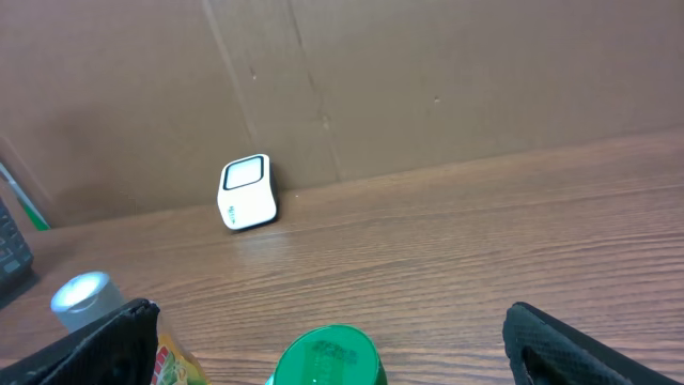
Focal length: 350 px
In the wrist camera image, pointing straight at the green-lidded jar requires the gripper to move down.
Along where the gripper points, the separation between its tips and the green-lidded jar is 0.077 m.
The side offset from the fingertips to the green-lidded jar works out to 0.005 m left.
